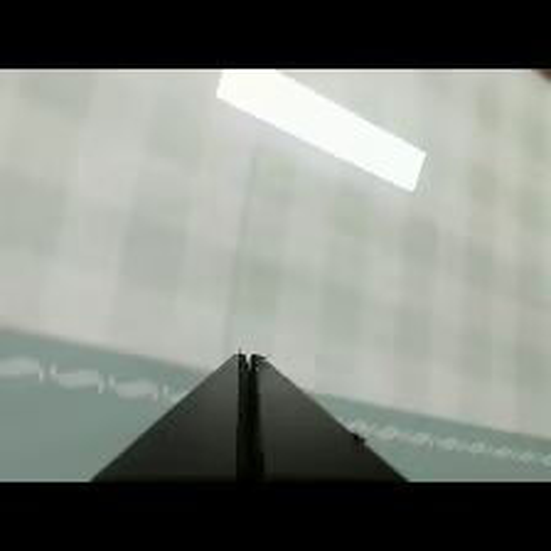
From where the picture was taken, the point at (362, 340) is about 0.45 m away.
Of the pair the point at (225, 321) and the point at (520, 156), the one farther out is the point at (520, 156).
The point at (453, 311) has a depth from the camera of 0.51 m.
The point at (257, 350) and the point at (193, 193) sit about 0.11 m from each other.
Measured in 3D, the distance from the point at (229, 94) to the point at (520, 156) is 0.34 m.
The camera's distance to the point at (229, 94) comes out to 0.40 m.
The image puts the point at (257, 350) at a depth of 0.39 m.
